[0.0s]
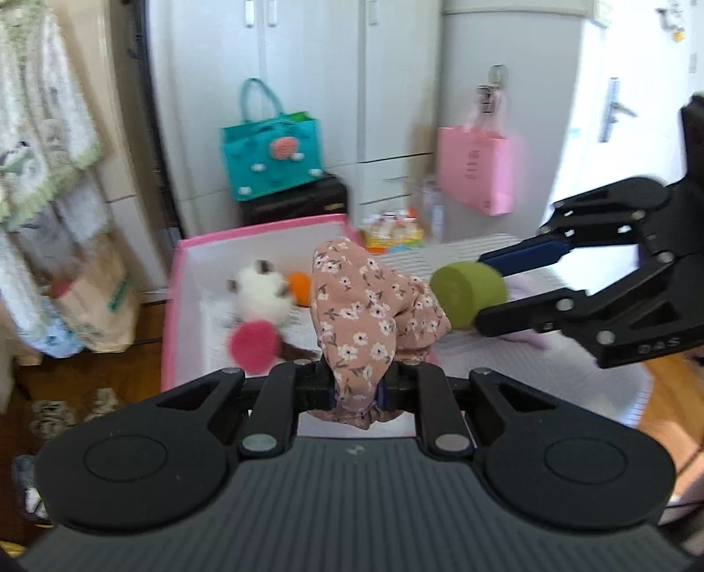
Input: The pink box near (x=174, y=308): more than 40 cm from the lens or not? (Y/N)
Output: N.
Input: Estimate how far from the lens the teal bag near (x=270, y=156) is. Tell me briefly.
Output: Looks like 88.5 cm.
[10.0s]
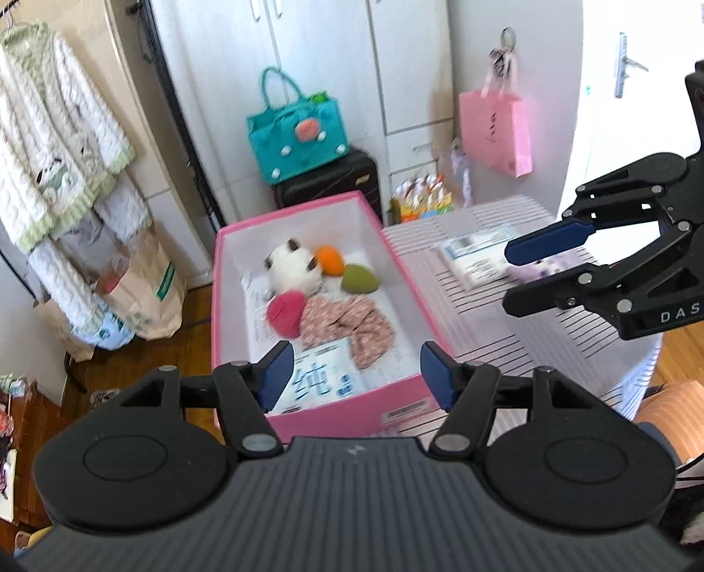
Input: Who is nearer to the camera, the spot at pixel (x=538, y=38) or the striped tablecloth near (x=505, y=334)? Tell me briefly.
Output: Closer: the striped tablecloth near (x=505, y=334)
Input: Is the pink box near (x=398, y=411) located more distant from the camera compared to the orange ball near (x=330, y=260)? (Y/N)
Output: N.
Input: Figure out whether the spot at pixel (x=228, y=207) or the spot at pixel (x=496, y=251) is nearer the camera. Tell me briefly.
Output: the spot at pixel (x=496, y=251)
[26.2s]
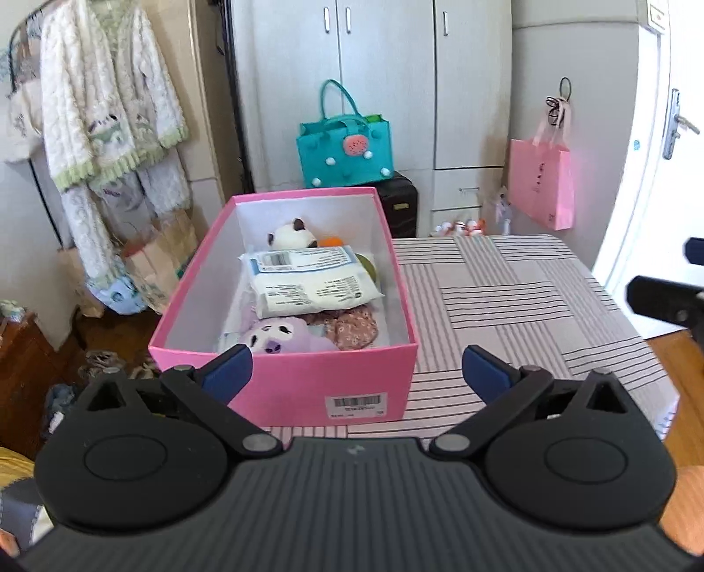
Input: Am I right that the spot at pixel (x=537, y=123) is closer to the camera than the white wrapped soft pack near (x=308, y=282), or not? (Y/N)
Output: N.
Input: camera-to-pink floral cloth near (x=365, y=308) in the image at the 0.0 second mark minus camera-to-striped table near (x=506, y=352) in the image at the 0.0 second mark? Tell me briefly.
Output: Approximately -25.4 cm.
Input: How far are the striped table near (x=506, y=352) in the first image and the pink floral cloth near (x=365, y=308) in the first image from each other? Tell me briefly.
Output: Approximately 32.7 cm.
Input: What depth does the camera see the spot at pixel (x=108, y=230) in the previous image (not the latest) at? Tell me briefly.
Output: Estimated at 107.3 cm.
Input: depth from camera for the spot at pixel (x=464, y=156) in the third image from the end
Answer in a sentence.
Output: Its depth is about 105.9 cm.
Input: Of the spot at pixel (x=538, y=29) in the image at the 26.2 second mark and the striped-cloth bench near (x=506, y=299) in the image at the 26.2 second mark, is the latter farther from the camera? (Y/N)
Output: N.
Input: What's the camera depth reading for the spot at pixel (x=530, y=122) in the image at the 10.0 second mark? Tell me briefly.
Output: Depth: 87.8 cm.
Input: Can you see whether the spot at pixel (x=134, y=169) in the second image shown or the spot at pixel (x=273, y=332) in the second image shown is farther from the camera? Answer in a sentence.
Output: The spot at pixel (x=134, y=169) in the second image shown, it's more distant.
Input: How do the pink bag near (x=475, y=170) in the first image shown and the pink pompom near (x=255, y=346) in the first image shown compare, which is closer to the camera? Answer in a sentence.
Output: The pink pompom is closer.
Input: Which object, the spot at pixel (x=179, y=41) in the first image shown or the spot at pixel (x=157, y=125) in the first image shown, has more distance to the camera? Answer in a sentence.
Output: My answer is the spot at pixel (x=157, y=125) in the first image shown.
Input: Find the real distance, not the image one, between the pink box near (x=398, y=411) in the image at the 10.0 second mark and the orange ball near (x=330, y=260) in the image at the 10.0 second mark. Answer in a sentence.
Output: My estimate is 25.0 cm.
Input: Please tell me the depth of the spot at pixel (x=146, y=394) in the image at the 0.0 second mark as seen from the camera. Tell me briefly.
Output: Roughly 95.4 cm from the viewpoint.
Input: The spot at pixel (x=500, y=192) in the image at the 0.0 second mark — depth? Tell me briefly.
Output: Close to 96.7 cm.
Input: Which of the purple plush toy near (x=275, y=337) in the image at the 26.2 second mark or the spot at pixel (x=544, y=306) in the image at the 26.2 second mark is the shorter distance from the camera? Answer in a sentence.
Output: I'd say the purple plush toy near (x=275, y=337) in the image at the 26.2 second mark.
